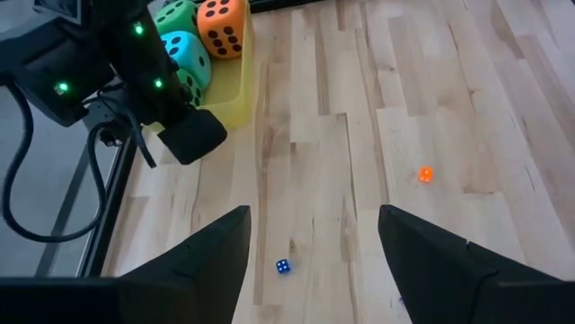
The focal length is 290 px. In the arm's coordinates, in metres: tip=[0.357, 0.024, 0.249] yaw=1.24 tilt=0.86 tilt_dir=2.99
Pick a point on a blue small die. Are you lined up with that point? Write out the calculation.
Blue small die: pixel (282, 265)
Going straight down, the gripper lands at: (347, 286)
Offset right in the image ~ -0.074 m
Offset up in the image ~ 0.024 m
Image right, in the arm's axes = (cos(yaw), sin(yaw)) = (cos(1.24), sin(1.24)) = (0.325, 0.946)
Image up, in the arm's axes = (-sin(yaw), cos(yaw)) = (-0.946, 0.325)
Move = offset right * image right + offset up * image up = -0.074 * (0.325, 0.946) + 0.024 * (-0.946, 0.325) = (-0.047, -0.062) m
Target = tip + move = (0.357, 0.024) + (-0.047, -0.062) = (0.310, -0.038) m
Length of the move = sqrt((-0.047)**2 + (-0.062)**2) = 0.078 m
Lined up (within 0.02 m)? 0.078 >= 0.02, so no
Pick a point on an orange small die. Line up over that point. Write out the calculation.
Orange small die: pixel (426, 172)
Going straight down, the gripper lands at: (347, 286)
Offset right in the image ~ 0.112 m
Offset up in the image ~ 0.130 m
Image right, in the arm's axes = (cos(yaw), sin(yaw)) = (cos(1.24), sin(1.24)) = (0.325, 0.946)
Image up, in the arm's axes = (-sin(yaw), cos(yaw)) = (-0.946, 0.325)
Move = offset right * image right + offset up * image up = 0.112 * (0.325, 0.946) + 0.130 * (-0.946, 0.325) = (-0.087, 0.148) m
Target = tip + move = (0.357, 0.024) + (-0.087, 0.148) = (0.270, 0.172) m
Length of the move = sqrt((-0.087)**2 + 0.148**2) = 0.172 m
Lined up before moving (within 0.02 m)? 0.172 >= 0.02, so no
